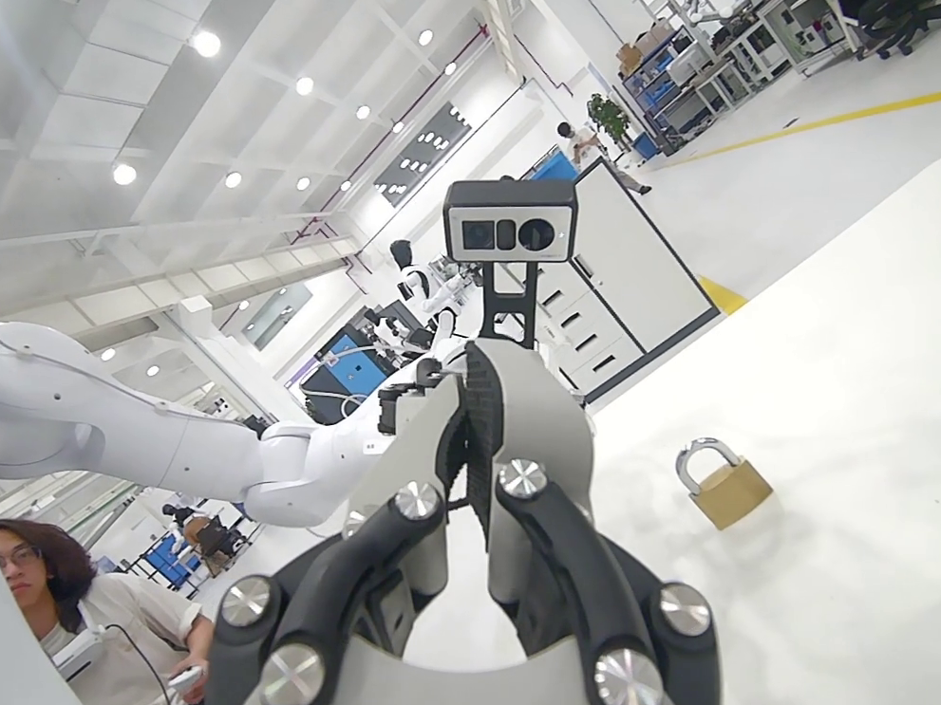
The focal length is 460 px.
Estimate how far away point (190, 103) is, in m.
3.675
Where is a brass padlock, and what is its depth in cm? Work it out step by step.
Position in the image: (737, 487)
Opposite edges: (693, 501), (741, 458)
Size in the image = sqrt((741 - 693)^2 + (501 - 458)^2) = 64 px
Physical size ≈ 4.2 cm
Distance from the camera = focal length * physical size / size in the image = 460 * 4.2 / 64 = 30.2 cm
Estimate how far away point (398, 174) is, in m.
6.241
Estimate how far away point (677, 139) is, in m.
5.569
